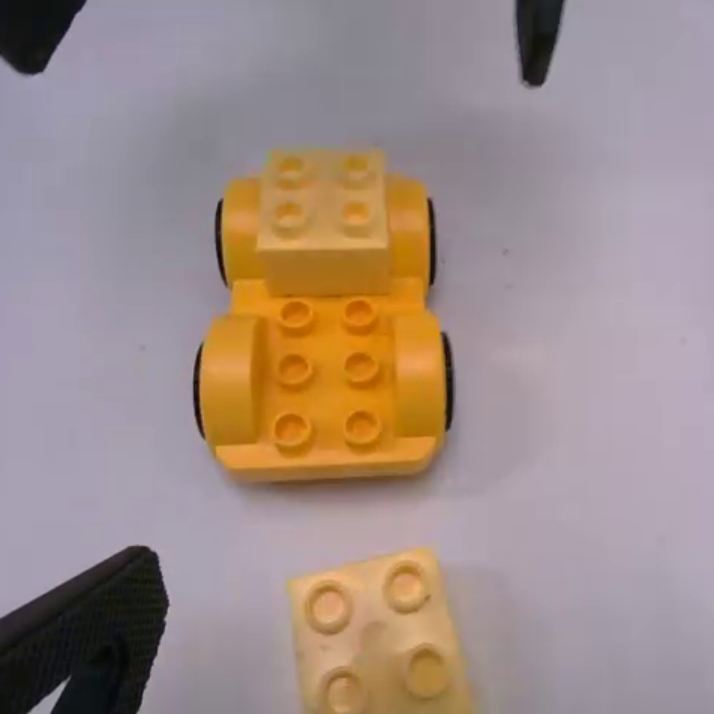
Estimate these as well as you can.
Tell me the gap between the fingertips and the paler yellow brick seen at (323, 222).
9.1 cm
